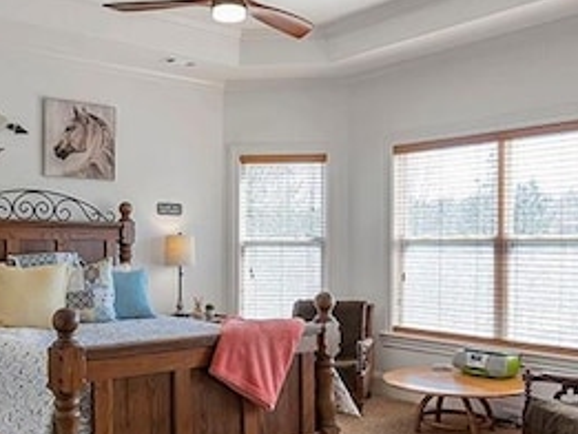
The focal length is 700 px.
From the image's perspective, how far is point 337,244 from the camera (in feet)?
20.6

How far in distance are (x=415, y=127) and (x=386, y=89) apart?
45 centimetres

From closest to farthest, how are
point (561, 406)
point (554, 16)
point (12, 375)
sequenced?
point (12, 375)
point (561, 406)
point (554, 16)

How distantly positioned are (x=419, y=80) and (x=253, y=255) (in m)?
2.03

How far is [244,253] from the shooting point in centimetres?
629

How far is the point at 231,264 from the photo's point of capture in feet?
20.5

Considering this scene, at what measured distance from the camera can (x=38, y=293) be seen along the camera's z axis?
415cm

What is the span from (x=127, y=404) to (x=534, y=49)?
3812 millimetres

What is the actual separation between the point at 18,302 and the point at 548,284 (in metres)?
3.62

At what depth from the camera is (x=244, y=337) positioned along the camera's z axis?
3431mm

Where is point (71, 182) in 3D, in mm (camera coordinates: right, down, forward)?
(-1698, -266, 5291)

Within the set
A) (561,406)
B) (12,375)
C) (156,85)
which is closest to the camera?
(12,375)

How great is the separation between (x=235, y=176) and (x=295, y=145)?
60cm

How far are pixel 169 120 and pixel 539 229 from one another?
3.03m

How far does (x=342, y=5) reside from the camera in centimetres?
525

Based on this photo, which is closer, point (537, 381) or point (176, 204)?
point (537, 381)

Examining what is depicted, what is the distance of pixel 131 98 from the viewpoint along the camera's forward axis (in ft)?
18.8

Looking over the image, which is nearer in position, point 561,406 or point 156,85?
point 561,406

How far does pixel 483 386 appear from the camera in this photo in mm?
4587

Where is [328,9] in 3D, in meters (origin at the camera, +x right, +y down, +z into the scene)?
(0.27, -1.53, 5.33)

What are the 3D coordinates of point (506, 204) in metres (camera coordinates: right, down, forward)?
(1.57, -0.08, 5.41)

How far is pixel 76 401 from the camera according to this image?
2817 mm
